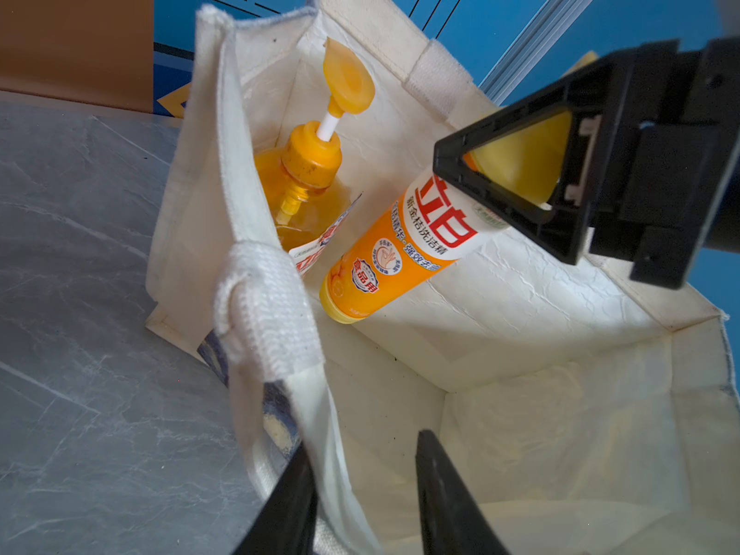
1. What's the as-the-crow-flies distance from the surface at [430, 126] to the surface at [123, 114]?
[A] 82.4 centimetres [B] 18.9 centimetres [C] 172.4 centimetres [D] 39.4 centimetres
D
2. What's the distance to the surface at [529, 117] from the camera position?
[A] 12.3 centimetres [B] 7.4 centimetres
A
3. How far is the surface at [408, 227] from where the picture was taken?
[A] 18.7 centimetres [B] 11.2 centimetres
A
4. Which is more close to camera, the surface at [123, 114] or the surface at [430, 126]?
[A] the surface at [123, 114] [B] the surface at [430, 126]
B
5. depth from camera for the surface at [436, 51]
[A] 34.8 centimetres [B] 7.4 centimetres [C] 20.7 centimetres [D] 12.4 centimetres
C
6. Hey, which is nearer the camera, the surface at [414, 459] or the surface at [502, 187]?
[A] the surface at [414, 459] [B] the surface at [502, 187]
B
